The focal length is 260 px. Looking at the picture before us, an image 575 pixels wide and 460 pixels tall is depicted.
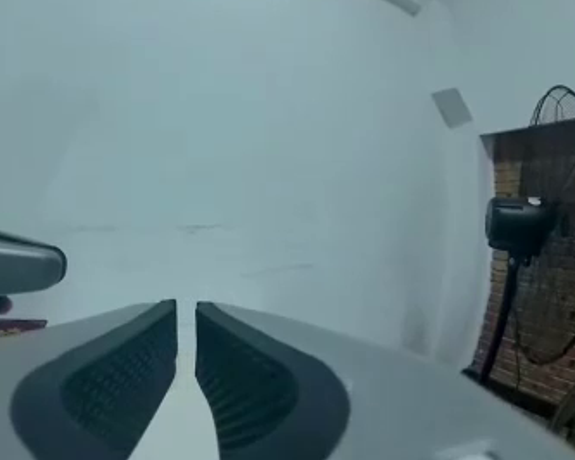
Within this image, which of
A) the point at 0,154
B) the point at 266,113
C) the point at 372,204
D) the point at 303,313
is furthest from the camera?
the point at 372,204

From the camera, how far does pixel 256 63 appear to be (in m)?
0.70

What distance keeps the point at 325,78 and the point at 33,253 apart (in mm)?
978

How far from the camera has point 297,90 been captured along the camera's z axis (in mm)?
796

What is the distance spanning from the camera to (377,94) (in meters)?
1.02

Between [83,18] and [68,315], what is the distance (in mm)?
805

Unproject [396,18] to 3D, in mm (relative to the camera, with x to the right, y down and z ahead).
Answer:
(638, -1003, 1113)

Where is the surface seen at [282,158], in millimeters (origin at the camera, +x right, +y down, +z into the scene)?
(-9, -214, 787)

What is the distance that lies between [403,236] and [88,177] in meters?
1.20

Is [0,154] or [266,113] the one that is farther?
[266,113]

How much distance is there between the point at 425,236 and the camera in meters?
1.30

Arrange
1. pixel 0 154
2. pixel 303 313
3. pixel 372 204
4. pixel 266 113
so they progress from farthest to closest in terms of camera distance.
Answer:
pixel 372 204, pixel 303 313, pixel 266 113, pixel 0 154

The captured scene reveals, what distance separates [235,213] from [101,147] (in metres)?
0.40

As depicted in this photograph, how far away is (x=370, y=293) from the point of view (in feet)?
3.61

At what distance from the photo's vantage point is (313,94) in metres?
0.83

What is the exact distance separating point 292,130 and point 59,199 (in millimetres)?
697

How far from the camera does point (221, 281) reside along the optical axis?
725 millimetres

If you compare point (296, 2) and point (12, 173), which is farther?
point (296, 2)

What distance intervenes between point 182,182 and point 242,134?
226 mm

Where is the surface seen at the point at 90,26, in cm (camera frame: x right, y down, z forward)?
(-47.1, -52.7, 41.1)

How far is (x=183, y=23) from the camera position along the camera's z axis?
1.827 ft

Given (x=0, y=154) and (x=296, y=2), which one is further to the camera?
(x=296, y=2)

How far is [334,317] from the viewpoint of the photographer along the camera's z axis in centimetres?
100.1
